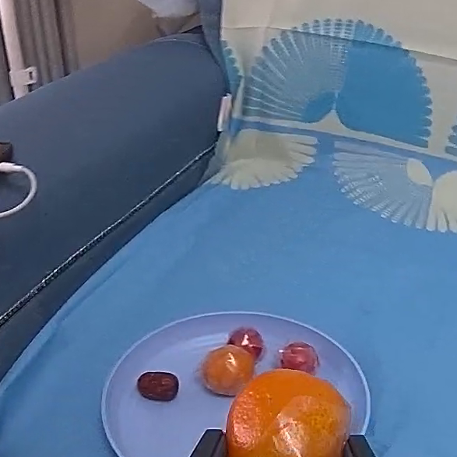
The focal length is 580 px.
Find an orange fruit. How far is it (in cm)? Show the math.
Position in the image: (289, 422)
Endpoints: (226, 440), (345, 440)
Size in the image = 345 - 226 = 119 px
Actual size: about 2.8 cm
Depth = focal length * actual size / size in the image = 580 * 2.8 / 119 = 13.6 cm
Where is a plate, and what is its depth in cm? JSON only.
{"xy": [145, 433], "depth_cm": 42.1}
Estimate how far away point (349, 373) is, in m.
0.461
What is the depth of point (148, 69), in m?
0.699
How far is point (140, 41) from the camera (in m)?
1.058
